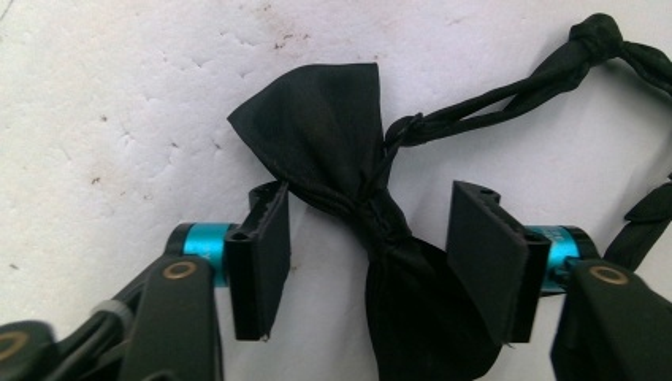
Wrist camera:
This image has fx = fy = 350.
Operator: Checking: how far is the spot at pixel (x=308, y=21) from the spot at pixel (x=351, y=243)?
a: 7.6 cm
b: 13.5 cm
Robot: a: 7.6 cm
Operator: Okay, the spot at pixel (x=308, y=21) versus the spot at pixel (x=268, y=229): which one's closer to the camera?
a: the spot at pixel (x=308, y=21)
b: the spot at pixel (x=268, y=229)
Robot: b: the spot at pixel (x=268, y=229)
Operator: How far is the spot at pixel (x=24, y=157) from where the picture was taken?
a: 11.4 cm
b: 5.6 cm
c: 2.8 cm
Robot: a: 11.4 cm
Operator: What's the 3D distance the spot at pixel (x=595, y=65) to the spot at pixel (x=485, y=254)?
a: 7.9 cm
b: 0.9 cm
c: 1.8 cm
d: 3.8 cm
Robot: a: 7.9 cm
Operator: At what distance from the camera does the spot at pixel (x=485, y=254) appear?
a: 12.7 cm
b: 22.1 cm
c: 7.3 cm
d: 4.2 cm
Robot: c: 7.3 cm
Operator: How far from the camera would you say the spot at pixel (x=351, y=243) is?
a: 2.0 cm
b: 3.6 cm
c: 11.1 cm
d: 6.3 cm
Robot: c: 11.1 cm
Operator: Estimate depth: the spot at pixel (x=309, y=100).
a: 10.2 cm
b: 20.9 cm
Robot: a: 10.2 cm
Operator: In this picture, how far from the camera is the spot at pixel (x=595, y=65)?
a: 6.9 cm
b: 10.6 cm
c: 16.4 cm
Robot: b: 10.6 cm
